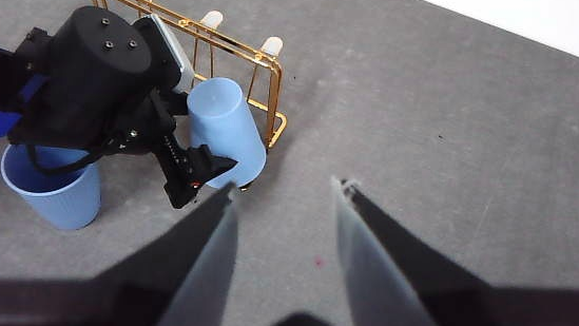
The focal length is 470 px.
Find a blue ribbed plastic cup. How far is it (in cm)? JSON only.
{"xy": [65, 197], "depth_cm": 44.8}
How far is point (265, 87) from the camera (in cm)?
68.1
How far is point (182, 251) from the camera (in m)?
0.09
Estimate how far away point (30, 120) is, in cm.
33.5
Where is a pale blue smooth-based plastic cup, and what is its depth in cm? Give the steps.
Location: (222, 120)
Opposite edges: (193, 145), (255, 121)
Span in the image = √((255 − 193)² + (145 − 121)²) = 66 px
Physical span ≈ 6.8 cm
Distance = focal length × physical span / span in the image = 470 × 6.8 / 66 = 48.4 cm
